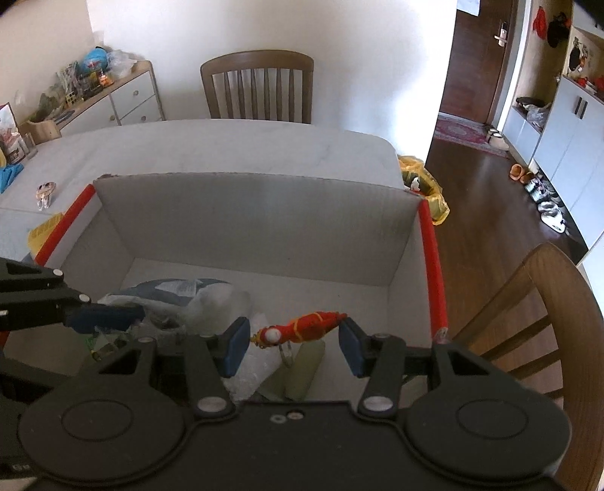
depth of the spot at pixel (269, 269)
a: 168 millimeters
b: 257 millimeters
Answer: b
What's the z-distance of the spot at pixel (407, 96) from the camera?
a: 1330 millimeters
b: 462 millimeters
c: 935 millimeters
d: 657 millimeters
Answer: c
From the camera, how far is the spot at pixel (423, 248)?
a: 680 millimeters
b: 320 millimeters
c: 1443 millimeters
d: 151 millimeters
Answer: d
